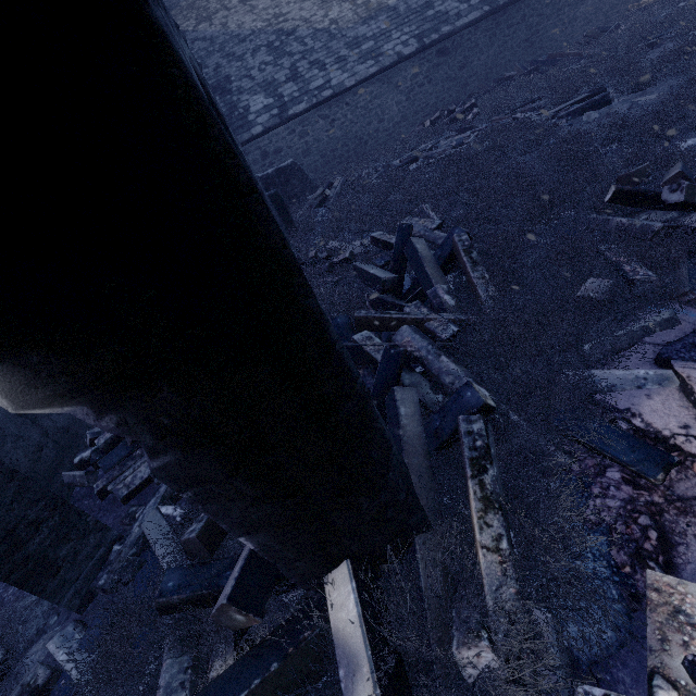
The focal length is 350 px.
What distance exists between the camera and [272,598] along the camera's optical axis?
2.29m

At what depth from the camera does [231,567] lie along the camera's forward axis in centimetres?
228

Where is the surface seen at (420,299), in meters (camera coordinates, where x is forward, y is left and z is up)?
(4.44, -0.92, 0.62)

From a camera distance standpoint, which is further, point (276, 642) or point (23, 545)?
point (23, 545)

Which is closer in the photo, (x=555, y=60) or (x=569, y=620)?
(x=569, y=620)

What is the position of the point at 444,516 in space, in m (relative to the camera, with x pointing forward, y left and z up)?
(2.28, -0.63, -1.10)

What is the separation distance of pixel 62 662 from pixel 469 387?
11.7 ft

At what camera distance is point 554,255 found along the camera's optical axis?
11.5 ft

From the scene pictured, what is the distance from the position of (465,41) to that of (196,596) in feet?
63.5

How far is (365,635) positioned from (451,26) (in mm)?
18970

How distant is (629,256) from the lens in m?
3.07

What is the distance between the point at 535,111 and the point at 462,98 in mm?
6600

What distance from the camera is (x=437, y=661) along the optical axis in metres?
1.69

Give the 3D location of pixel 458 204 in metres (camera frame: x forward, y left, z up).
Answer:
(6.19, -1.96, 2.54)

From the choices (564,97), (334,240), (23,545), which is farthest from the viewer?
(564,97)

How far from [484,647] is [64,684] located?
8.67ft

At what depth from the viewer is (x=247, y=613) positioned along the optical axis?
6.00 ft

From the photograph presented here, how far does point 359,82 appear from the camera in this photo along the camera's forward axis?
1348 centimetres

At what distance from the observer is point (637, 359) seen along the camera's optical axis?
2.62 metres

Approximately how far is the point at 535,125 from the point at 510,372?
7.43 meters

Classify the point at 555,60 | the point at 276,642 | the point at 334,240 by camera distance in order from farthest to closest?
the point at 555,60
the point at 334,240
the point at 276,642

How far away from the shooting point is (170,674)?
2002 mm

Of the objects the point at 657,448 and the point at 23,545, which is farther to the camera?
the point at 23,545
